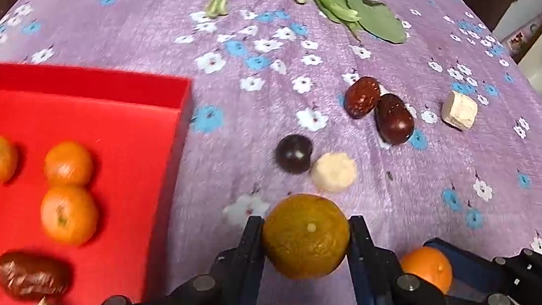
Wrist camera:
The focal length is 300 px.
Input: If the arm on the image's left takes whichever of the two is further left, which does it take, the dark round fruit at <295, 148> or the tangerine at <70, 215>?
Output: the tangerine
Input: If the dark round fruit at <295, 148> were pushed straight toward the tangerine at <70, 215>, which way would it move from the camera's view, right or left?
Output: left
